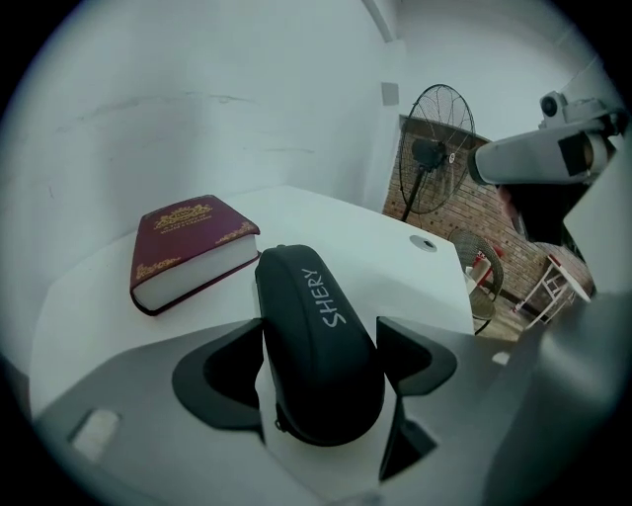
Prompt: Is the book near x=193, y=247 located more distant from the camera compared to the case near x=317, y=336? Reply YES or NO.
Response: YES

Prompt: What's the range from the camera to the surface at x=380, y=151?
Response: 50.0 in

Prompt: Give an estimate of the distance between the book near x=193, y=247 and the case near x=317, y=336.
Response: 6.0 in

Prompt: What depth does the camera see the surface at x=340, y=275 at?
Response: 7.4 in

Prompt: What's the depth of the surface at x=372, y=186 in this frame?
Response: 57.9 in

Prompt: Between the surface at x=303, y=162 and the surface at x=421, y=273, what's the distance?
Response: 24.3 in

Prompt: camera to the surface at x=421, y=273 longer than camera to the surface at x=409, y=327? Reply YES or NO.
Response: YES

